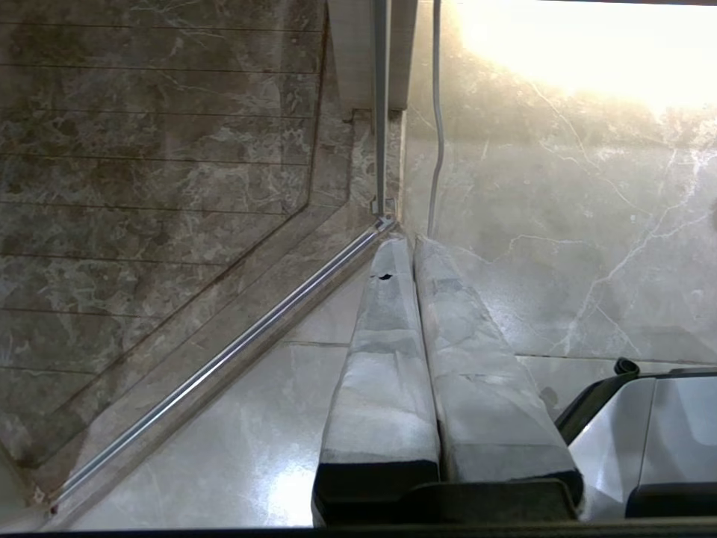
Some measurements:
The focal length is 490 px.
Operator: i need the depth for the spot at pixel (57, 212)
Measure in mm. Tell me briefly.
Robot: Somewhere near 750 millimeters.
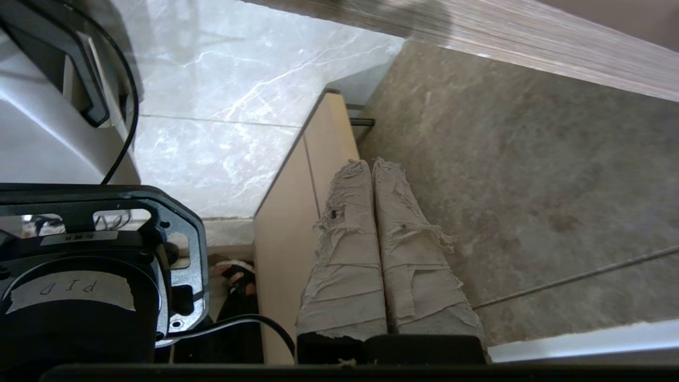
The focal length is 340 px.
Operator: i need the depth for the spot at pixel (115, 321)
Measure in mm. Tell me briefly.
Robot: Somewhere near 184 millimeters.
